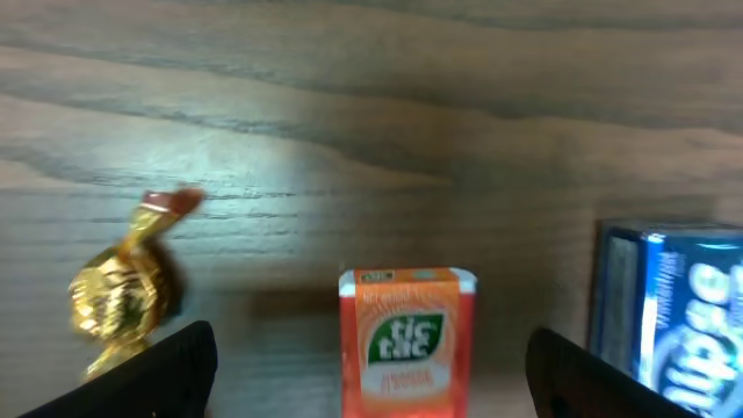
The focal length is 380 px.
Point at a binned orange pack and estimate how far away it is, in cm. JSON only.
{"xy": [406, 307], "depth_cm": 10.3}
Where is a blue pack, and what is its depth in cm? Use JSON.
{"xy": [666, 307], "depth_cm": 10.3}
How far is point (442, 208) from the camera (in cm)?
12.3
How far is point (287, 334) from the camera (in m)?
0.121
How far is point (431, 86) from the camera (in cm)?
11.9
